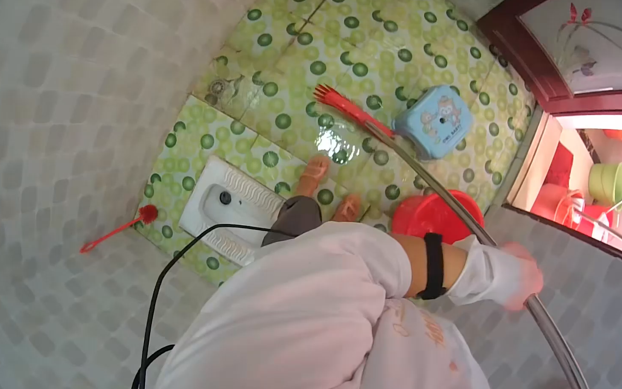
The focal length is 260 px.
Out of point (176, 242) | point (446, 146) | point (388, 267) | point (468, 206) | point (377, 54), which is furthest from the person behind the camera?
point (176, 242)

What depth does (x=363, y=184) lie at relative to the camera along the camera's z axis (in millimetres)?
1200

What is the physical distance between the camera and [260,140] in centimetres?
119.1

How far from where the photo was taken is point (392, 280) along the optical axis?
0.245 metres

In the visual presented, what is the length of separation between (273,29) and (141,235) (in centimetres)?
130.7

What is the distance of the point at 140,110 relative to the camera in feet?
2.850

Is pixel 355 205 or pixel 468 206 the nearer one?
pixel 468 206

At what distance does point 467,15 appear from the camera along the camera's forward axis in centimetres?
98.1

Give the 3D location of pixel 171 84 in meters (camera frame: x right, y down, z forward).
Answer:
(-0.623, -0.500, 0.983)

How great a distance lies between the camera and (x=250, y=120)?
3.860ft

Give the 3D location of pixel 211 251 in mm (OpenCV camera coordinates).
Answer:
(-526, 300, 1290)

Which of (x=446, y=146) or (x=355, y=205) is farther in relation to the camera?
(x=355, y=205)

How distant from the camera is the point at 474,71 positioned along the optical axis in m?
1.083

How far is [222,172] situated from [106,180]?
1.864 ft

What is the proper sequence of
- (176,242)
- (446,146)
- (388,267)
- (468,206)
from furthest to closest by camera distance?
(176,242) > (446,146) > (468,206) > (388,267)

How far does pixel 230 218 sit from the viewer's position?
4.405 ft

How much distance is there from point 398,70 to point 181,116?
1089 mm

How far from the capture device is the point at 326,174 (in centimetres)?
116.7

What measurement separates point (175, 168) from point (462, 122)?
1383 millimetres

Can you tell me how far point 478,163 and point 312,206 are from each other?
0.970 m

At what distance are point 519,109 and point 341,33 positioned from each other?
3.548ft

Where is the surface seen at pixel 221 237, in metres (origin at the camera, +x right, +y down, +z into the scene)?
(-0.463, 0.220, 1.282)
